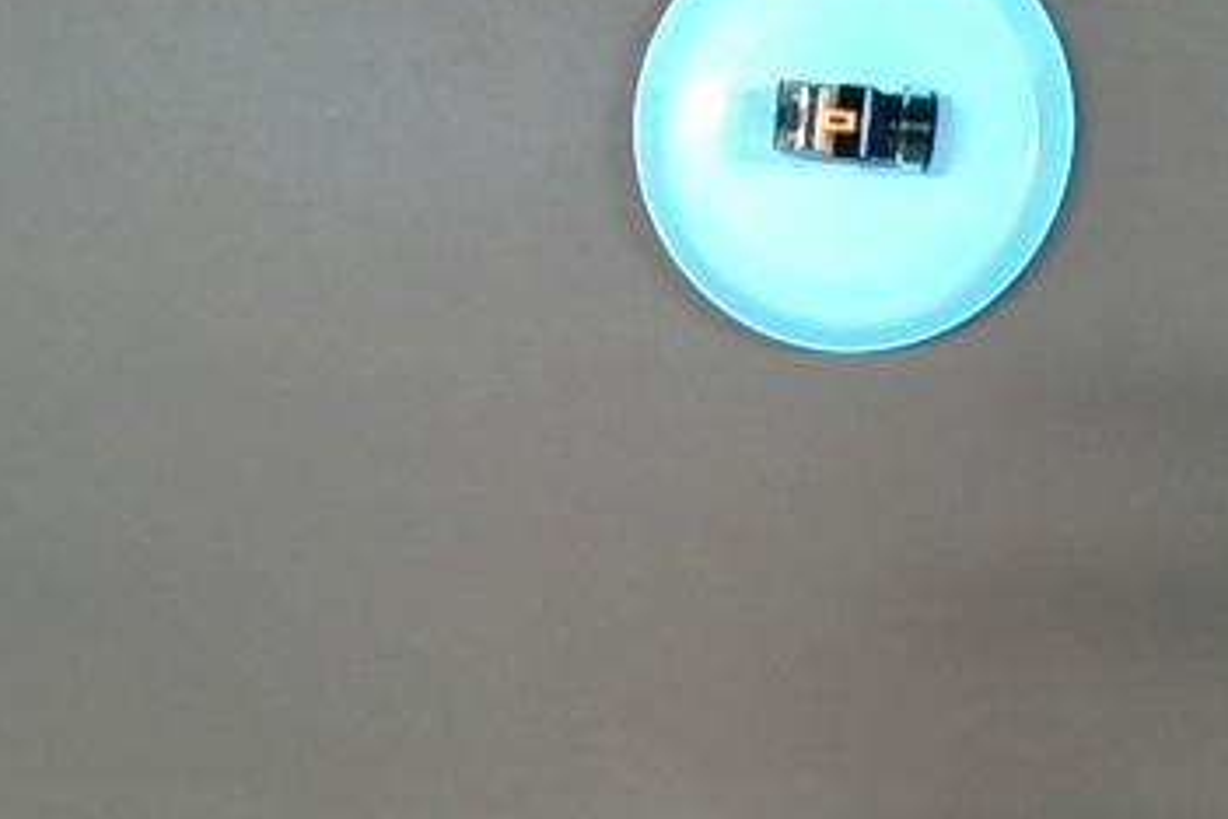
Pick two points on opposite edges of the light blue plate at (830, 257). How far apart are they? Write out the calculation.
Real size ≈ 18.5 cm
Opposite edges: (634, 127), (1072, 127)
Size in pixels = 1072 − 634 = 438 px
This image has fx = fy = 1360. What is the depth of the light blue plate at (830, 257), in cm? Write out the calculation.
Distance = focal length × real size ÷ size in pixels = 1360 × 18.5 ÷ 438 = 57.4 cm
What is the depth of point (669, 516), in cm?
62.6
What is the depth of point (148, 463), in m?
0.633
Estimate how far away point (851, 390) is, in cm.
61.1
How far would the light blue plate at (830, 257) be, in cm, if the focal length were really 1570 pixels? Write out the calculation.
Distance = focal length × real size ÷ size in pixels = 1570 × 18.5 ÷ 438 = 66.3 cm
